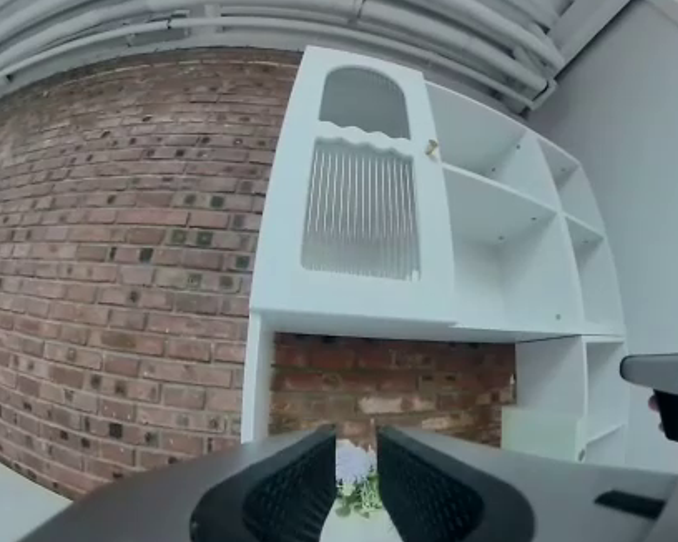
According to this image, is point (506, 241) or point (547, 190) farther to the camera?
point (506, 241)

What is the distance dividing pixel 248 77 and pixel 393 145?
3.082 feet

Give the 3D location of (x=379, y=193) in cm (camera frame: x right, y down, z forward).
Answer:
(6.8, -13.2, 41.7)

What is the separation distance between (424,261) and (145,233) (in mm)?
763

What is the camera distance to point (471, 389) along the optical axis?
26.31 inches

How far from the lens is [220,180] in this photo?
29.40 inches

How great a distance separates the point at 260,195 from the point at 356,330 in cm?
52.7

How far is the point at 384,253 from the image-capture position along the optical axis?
38.0cm

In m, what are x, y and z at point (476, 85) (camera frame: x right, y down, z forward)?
(0.802, -1.142, 1.225)

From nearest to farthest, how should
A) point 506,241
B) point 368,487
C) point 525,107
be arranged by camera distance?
point 368,487
point 506,241
point 525,107

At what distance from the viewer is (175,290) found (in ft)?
2.02

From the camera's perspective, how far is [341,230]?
381 mm

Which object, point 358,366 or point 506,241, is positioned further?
point 506,241

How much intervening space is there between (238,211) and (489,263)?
0.81 m

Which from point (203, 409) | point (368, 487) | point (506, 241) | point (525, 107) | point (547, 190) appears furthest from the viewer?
point (525, 107)

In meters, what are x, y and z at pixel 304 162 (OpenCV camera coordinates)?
(-0.057, -0.181, 0.402)

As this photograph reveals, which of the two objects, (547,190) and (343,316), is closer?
(343,316)

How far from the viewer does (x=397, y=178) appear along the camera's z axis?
434mm

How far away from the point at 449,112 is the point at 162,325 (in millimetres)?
1017

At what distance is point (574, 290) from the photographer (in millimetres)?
477

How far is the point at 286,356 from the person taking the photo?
60.9 cm

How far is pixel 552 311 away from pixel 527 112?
160.6 cm

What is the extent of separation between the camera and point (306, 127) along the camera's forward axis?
429 mm
